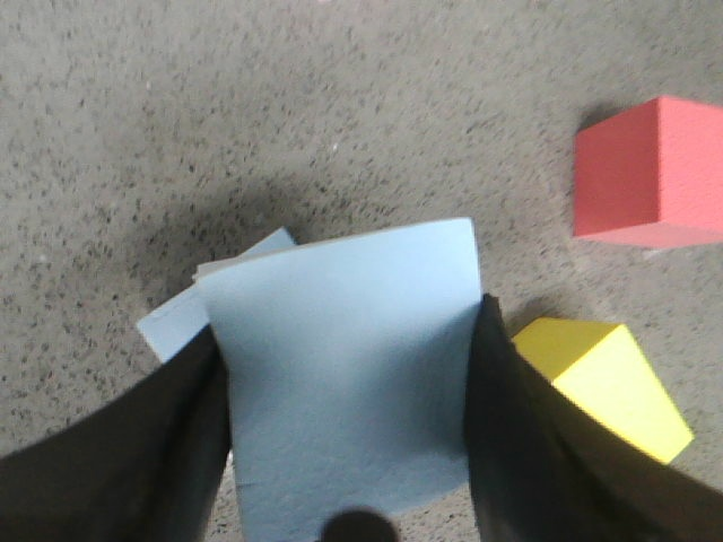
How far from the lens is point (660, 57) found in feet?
1.10

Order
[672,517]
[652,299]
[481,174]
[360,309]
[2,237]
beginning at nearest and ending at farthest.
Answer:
[672,517]
[360,309]
[2,237]
[481,174]
[652,299]

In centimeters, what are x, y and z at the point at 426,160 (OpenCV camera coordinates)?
(3.3, -4.4, 28.6)

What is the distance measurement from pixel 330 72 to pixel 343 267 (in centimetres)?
19.1

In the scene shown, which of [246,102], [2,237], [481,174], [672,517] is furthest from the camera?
[481,174]

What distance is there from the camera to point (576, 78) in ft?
1.04

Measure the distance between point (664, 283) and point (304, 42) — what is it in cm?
24.0

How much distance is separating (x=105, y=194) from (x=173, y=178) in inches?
1.13

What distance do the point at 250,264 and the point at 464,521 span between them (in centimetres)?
22.3

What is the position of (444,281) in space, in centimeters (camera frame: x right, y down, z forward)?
(1.7, 0.8, 11.6)

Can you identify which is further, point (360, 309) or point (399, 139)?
point (399, 139)

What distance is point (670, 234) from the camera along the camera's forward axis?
275mm

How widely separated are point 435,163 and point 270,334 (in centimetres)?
19.8

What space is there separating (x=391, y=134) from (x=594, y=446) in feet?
0.73

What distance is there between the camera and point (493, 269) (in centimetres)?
29.0

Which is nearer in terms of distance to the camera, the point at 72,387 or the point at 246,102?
the point at 72,387

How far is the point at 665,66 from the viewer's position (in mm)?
337

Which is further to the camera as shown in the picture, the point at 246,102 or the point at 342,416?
the point at 246,102

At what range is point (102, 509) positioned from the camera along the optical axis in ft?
0.20

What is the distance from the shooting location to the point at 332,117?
0.901ft

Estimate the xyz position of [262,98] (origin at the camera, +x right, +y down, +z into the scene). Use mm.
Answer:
(-48, -70, 266)

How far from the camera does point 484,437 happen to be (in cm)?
10.6

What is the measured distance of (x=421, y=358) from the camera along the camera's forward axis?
116 millimetres
